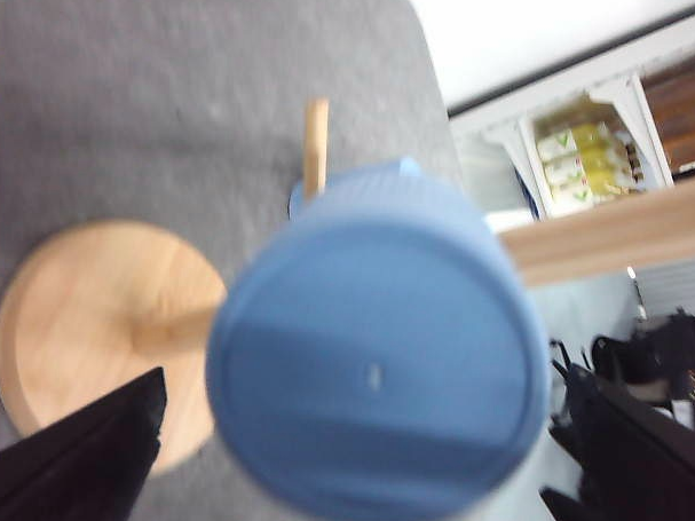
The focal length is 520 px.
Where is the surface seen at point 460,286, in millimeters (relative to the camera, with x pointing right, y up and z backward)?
(21, -5, -94)

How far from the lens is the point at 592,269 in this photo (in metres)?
0.174

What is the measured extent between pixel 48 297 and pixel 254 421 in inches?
8.97

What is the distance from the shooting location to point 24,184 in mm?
294

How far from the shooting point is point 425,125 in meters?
0.815

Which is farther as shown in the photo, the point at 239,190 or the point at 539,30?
the point at 539,30

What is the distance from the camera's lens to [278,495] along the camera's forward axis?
9.9 cm

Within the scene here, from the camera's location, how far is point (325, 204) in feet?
0.346

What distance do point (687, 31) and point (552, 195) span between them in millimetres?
542

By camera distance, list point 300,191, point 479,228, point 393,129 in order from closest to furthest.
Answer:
point 479,228
point 300,191
point 393,129

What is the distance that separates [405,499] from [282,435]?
0.027 meters

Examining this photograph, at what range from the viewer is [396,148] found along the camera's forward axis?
70.6 cm

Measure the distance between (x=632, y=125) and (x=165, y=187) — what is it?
1.462 m

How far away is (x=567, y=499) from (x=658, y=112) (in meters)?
1.480

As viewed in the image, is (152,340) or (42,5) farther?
(42,5)

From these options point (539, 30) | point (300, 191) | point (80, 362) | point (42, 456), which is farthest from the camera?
point (539, 30)

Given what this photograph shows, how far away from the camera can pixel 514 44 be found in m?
1.325

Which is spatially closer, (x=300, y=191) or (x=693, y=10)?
(x=300, y=191)

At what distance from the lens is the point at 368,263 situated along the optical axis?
0.308 ft

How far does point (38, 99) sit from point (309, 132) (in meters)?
0.190

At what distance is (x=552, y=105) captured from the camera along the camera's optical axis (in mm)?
1541

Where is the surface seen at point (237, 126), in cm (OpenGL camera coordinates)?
(-9.4, 11.5, -45.0)

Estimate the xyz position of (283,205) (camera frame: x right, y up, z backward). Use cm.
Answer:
(-5.8, 5.0, -47.6)
